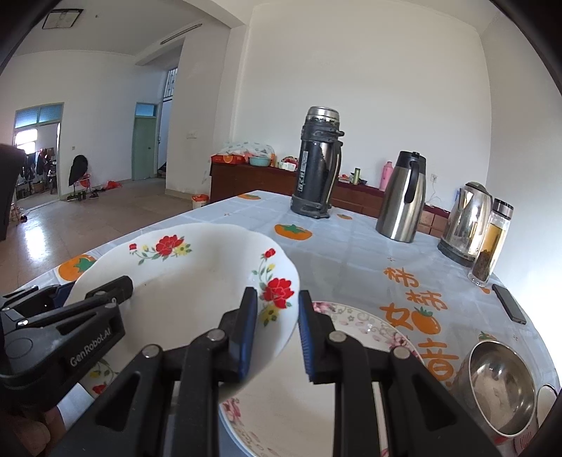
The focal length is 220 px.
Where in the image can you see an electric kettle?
(467, 220)

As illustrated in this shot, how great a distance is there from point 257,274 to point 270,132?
288.6 centimetres

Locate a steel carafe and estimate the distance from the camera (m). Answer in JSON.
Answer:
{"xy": [402, 197], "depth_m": 0.499}

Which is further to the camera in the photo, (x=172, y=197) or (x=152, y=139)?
(x=152, y=139)

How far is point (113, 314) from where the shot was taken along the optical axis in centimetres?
7.9

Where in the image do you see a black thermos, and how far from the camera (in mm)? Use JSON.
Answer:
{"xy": [318, 165], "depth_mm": 565}

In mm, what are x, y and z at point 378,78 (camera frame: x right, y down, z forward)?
(1245, -1950, 1808)

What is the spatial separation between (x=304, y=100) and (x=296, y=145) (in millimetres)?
627

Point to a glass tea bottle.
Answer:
(491, 243)

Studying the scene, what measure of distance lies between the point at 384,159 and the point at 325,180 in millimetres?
2092

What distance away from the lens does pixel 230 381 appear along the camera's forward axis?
6.2 cm

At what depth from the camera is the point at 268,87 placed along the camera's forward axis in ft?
7.905

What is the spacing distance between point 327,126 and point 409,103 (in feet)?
7.550

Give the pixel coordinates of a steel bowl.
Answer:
(498, 390)

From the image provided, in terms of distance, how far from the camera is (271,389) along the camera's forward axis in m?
0.144

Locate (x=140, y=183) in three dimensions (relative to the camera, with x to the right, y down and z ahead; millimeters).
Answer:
(-3340, -1431, 4485)

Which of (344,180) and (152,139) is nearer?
(344,180)

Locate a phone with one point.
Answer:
[509, 304]

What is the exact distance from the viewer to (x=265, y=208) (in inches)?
25.03

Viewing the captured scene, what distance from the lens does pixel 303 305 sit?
0.099 m

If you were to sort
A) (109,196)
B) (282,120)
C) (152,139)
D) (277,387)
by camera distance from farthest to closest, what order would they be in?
(152,139)
(109,196)
(282,120)
(277,387)

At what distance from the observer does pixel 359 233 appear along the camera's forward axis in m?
0.544

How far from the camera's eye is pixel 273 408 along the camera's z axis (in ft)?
0.420
